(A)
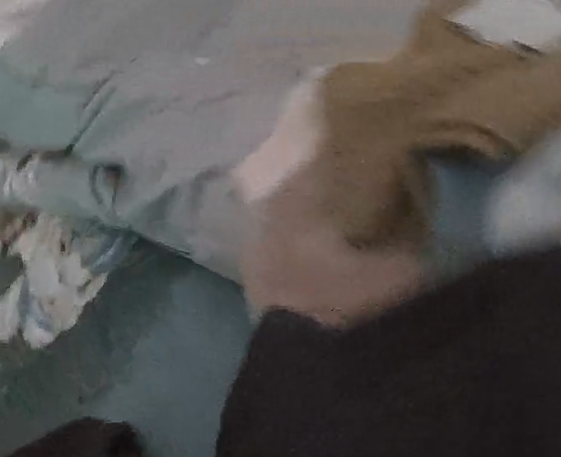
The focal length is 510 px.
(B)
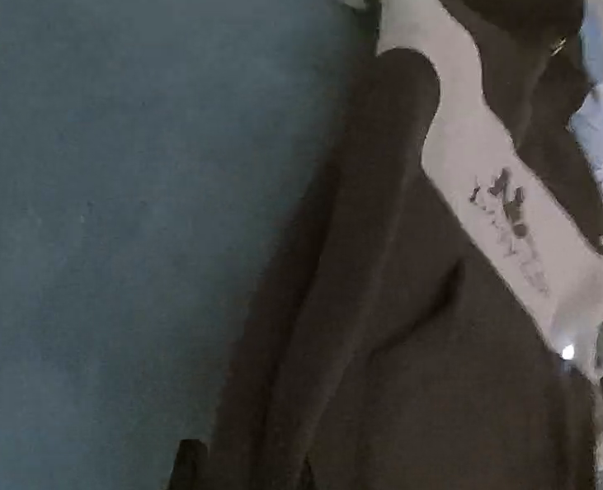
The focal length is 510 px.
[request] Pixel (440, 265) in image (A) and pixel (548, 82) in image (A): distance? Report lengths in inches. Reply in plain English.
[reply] Roughly 4.8 inches.
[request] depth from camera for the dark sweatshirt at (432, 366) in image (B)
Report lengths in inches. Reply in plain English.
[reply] Approximately 8.3 inches.
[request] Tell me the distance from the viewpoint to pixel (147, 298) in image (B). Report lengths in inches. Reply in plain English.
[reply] It's about 5.8 inches away.
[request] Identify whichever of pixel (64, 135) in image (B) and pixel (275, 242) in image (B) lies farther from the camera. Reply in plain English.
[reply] That's pixel (275, 242) in image (B).
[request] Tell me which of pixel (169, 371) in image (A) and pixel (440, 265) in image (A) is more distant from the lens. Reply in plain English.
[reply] I'd go with pixel (169, 371) in image (A).
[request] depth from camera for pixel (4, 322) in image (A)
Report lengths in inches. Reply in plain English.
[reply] I'd estimate 18.7 inches.
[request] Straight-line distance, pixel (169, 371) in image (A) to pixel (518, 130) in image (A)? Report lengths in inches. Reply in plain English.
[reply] Straight line: 11.1 inches.
